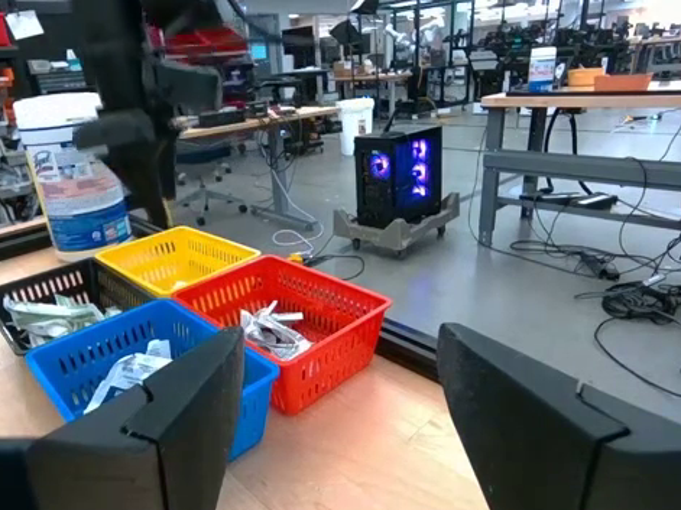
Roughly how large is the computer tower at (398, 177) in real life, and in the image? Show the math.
Actual size ≈ 51.9 cm
Opposite edges: (398, 127), (398, 217)
Size in the image = 217 − 127 = 90 px
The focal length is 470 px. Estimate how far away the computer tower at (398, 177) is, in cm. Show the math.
Depth = focal length × actual size / size in the image = 470 × 51.9 / 90 = 271.0 cm
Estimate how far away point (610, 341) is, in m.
1.81
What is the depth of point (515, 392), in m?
0.07
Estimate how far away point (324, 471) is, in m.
0.28
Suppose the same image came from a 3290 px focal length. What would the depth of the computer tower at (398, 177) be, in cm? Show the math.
Depth = focal length × actual size / size in the image = 3290 × 51.9 / 90 = 1897.2 cm
